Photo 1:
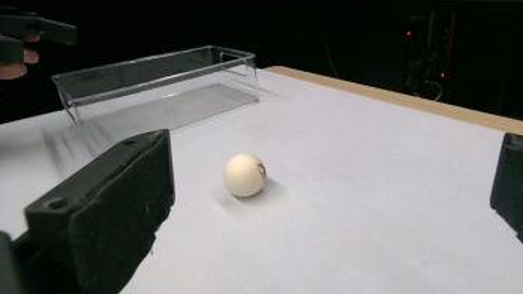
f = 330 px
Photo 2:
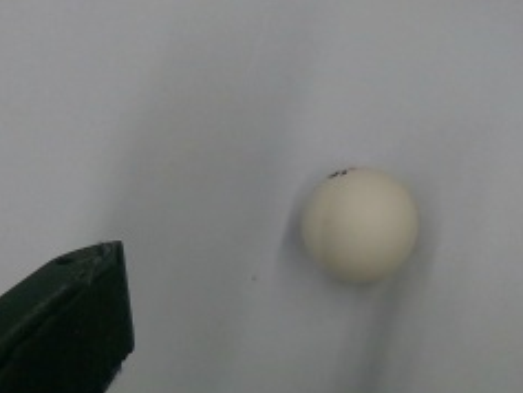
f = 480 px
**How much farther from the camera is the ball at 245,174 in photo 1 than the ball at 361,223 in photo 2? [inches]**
5.2 inches

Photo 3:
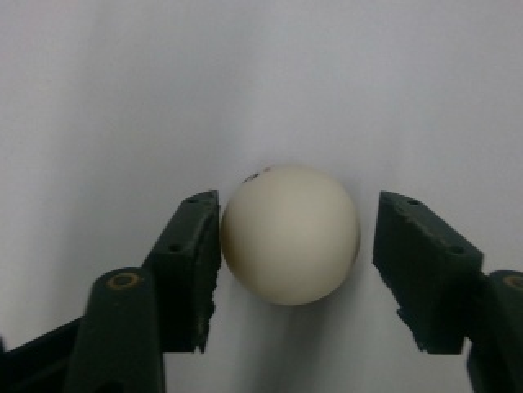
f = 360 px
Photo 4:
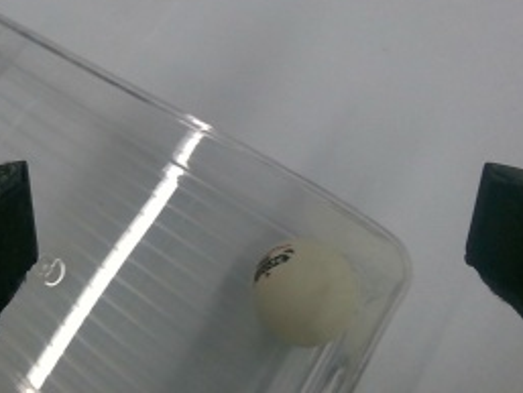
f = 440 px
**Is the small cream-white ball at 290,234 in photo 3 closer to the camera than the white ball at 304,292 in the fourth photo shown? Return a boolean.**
True

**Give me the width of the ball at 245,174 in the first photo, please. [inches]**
1.5 inches

